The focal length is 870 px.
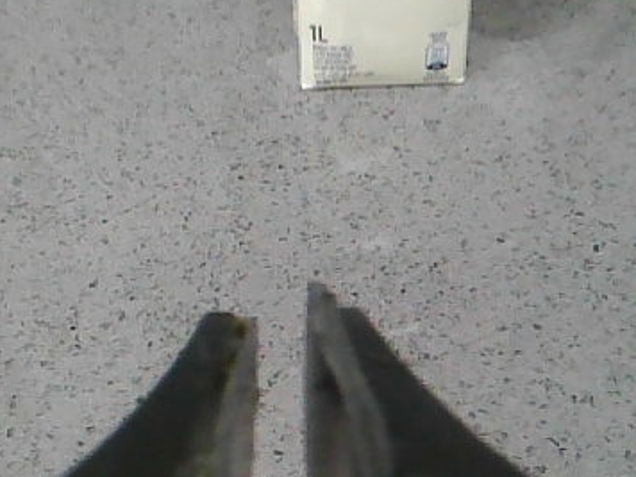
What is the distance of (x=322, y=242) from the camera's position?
32.8 centimetres

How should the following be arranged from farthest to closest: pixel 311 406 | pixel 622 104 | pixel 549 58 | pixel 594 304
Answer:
pixel 549 58 → pixel 622 104 → pixel 594 304 → pixel 311 406

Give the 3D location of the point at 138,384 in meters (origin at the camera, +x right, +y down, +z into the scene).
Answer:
(-0.058, 0.047, 0.286)

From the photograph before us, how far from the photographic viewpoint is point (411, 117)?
1.244 ft

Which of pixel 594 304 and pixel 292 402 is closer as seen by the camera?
pixel 292 402

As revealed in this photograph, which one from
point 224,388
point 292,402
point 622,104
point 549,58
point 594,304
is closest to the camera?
point 224,388

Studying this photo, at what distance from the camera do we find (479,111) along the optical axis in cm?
37.9

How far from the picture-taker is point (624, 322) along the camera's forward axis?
297 millimetres

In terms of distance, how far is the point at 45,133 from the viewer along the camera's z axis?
15.03 inches

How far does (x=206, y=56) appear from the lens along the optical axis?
1.378ft

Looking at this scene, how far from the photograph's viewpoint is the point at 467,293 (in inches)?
12.14

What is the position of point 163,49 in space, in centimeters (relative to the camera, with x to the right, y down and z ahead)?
(-7.7, -9.4, 42.5)

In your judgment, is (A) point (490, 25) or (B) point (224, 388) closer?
(B) point (224, 388)

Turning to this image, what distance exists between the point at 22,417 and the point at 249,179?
0.13 metres

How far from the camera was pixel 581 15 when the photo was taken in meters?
0.43

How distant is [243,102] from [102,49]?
0.09m

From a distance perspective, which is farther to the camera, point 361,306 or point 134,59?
point 134,59

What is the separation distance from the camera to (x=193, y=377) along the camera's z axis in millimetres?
97

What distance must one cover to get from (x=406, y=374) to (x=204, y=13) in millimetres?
381

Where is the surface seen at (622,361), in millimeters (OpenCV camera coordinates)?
(96, 38, 287)

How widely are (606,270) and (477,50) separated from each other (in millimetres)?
143

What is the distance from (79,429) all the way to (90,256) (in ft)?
0.24

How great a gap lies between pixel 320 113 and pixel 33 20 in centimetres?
17.6
